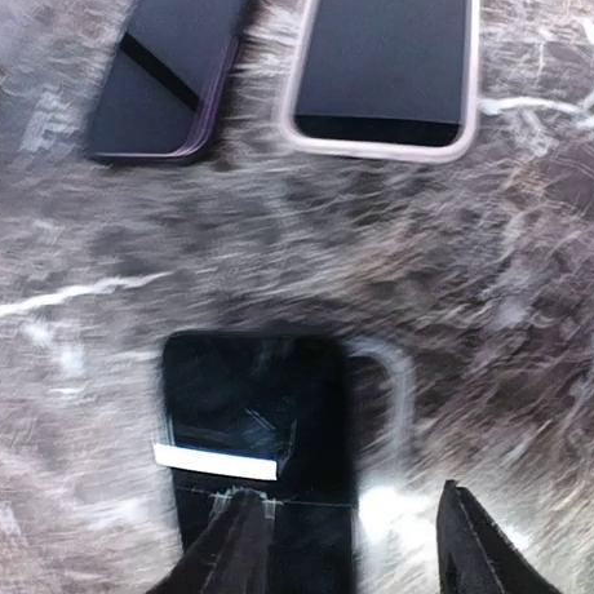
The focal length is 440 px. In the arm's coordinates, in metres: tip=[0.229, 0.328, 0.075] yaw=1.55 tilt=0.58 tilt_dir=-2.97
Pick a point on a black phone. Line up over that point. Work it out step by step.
Black phone: at (257, 403)
Going straight down, the gripper lands at: (375, 446)
Offset right in the image ≈ -0.042 m
Offset up in the image ≈ 0.017 m
Image right, in the arm's axes = (cos(yaw), sin(yaw)) = (cos(1.55), sin(1.55)) = (0.021, 1.000)
Image up, in the arm's axes = (-sin(yaw), cos(yaw)) = (-1.000, 0.021)
Move = offset right × image right + offset up × image up = -0.042 × (0.021, 1.000) + 0.017 × (-1.000, 0.021) = (-0.018, -0.042) m
Goal = tip + move = (0.229, 0.328) + (-0.018, -0.042) = (0.211, 0.286) m
Distance to move = √((-0.018)² + (-0.042)²) = 0.046 m
Lined up already (within 0.02 m)? 0.046 ≥ 0.02, so no
